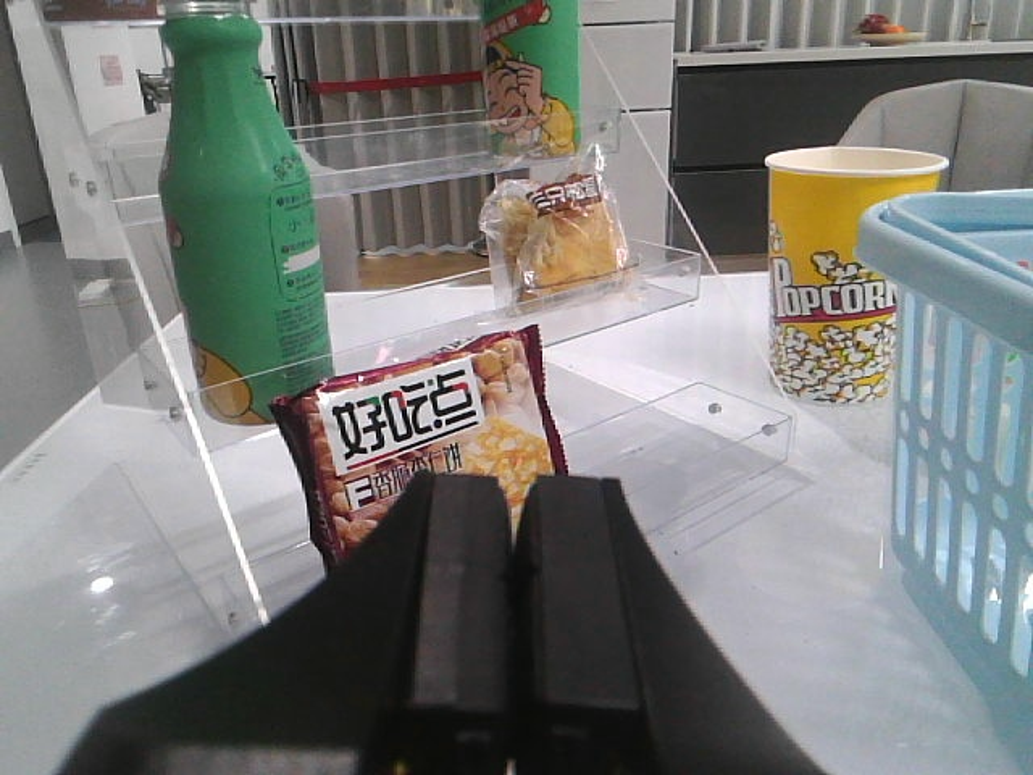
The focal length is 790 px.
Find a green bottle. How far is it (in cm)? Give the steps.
Pixel: (234, 189)
Edge pixels: (166, 221), (311, 195)
Size in pixels = √((311 − 166)² + (221 − 195)²) = 147 px
Real size ≈ 6.3 cm
Distance from the camera = focal length × real size / size in pixels = 790 × 6.3 / 147 = 33.9 cm
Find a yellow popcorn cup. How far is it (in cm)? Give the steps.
Pixel: (833, 307)
Edge pixels: (856, 147), (856, 401)
Size in pixels = 401 − 147 = 254 px
Real size ≈ 19.6 cm
Distance from the camera = focal length × real size / size in pixels = 790 × 19.6 / 254 = 61.0 cm
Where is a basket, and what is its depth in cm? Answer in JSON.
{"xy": [956, 251], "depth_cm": 29.9}
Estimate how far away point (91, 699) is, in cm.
35.7
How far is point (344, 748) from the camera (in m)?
0.060
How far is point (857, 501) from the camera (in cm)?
48.1
